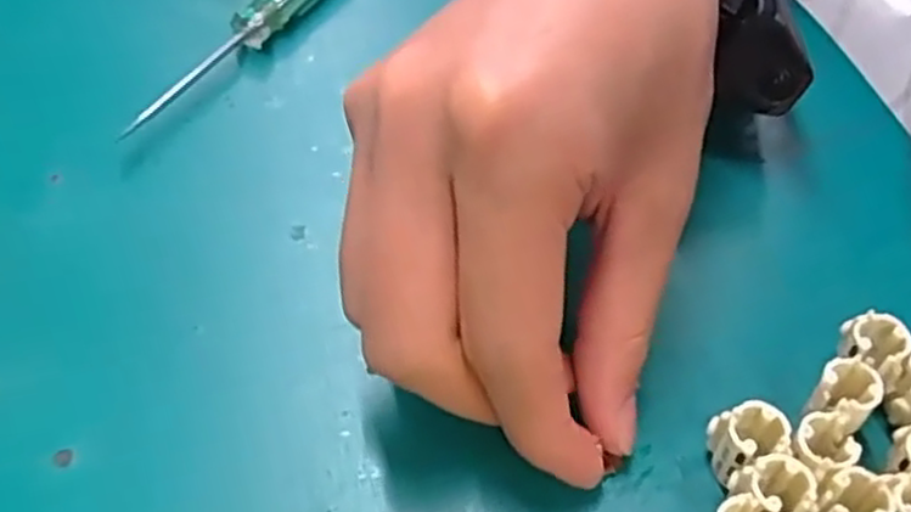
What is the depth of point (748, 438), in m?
0.206
